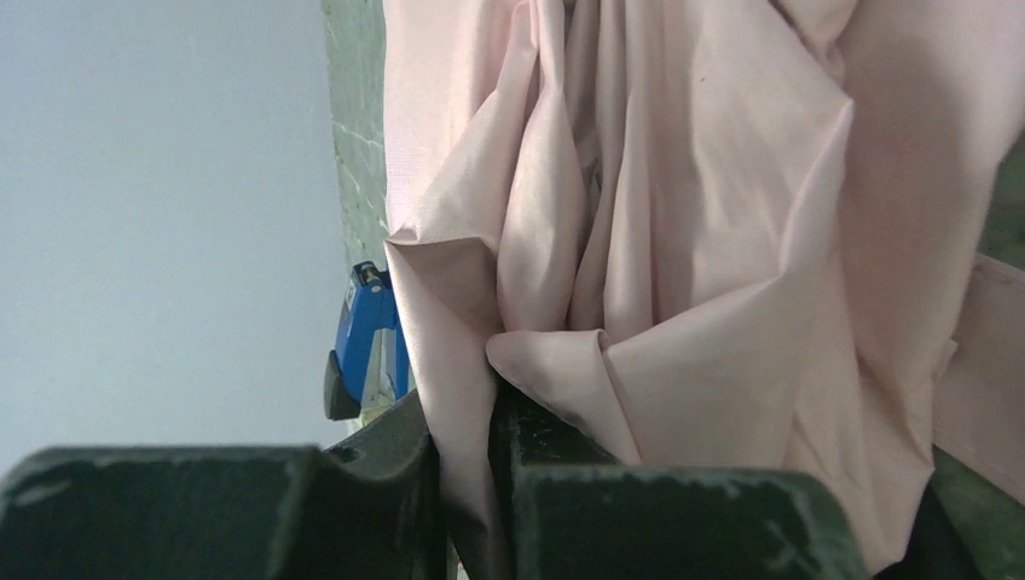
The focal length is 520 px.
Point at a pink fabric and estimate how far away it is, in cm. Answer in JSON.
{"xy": [691, 169], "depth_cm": 11.8}
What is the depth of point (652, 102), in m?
0.118
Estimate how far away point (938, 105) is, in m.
0.092
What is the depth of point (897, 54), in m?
0.096
